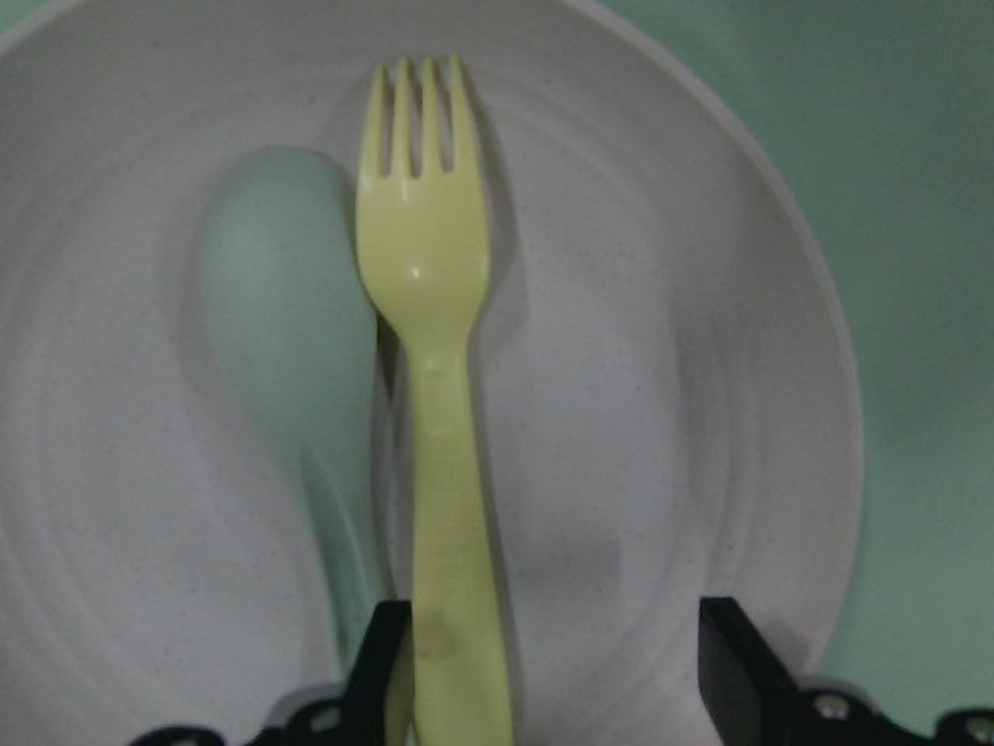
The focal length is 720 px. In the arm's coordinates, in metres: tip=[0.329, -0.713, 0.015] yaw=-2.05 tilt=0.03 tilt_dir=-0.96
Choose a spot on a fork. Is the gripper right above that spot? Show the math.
Fork: at (423, 241)
Where the gripper would land: (551, 621)
Error right in the picture ≈ -0.025 m
Error up in the picture ≈ 0.085 m
Picture right, in the arm's axes = (cos(yaw), sin(yaw)) = (cos(-2.05), sin(-2.05)) = (-0.461, -0.887)
Picture up, in the arm's axes = (-sin(yaw), cos(yaw)) = (0.887, -0.461)
Move = error right · picture right + error up · picture up = -0.025 · (-0.461, -0.887) + 0.085 · (0.887, -0.461) = (0.087, -0.017) m
Target = tip + move = (0.329, -0.713) + (0.087, -0.017) = (0.416, -0.730) m
Length of the move = √(0.087² + (-0.017)²) = 0.089 m
Lined up (within 0.02 m)? 0.089 ≥ 0.02, so no
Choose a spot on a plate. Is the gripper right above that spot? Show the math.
Plate: at (663, 376)
Where the gripper would land: (551, 621)
Error right in the picture ≈ 0.025 m
Error up in the picture ≈ 0.056 m
Picture right, in the arm's axes = (cos(yaw), sin(yaw)) = (cos(-2.05), sin(-2.05)) = (-0.461, -0.887)
Picture up, in the arm's axes = (-sin(yaw), cos(yaw)) = (0.887, -0.461)
Move = error right · picture right + error up · picture up = 0.025 · (-0.461, -0.887) + 0.056 · (0.887, -0.461) = (0.038, -0.048) m
Target = tip + move = (0.329, -0.713) + (0.038, -0.048) = (0.367, -0.761) m
Length of the move = √(0.038² + (-0.048)²) = 0.061 m
Lined up (within 0.02 m)? 0.061 ≥ 0.02, so no
